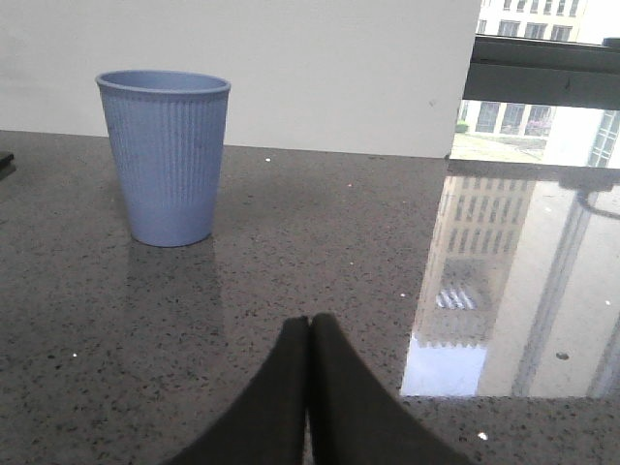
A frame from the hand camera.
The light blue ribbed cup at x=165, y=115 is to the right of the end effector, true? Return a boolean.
false
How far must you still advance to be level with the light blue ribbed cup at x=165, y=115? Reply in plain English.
To be level with the light blue ribbed cup at x=165, y=115, the gripper must still advance 0.184 metres.
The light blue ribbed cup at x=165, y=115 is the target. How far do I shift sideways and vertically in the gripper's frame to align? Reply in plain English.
To center the light blue ribbed cup at x=165, y=115 on the tool axis, the gripper moves 0.084 metres to the left and 0.032 metres up.
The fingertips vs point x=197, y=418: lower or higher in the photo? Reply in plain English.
In the photo, the fingertips appear higher than point x=197, y=418.
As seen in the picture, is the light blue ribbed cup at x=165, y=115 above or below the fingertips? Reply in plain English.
In the picture, the light blue ribbed cup at x=165, y=115 is above the fingertips.
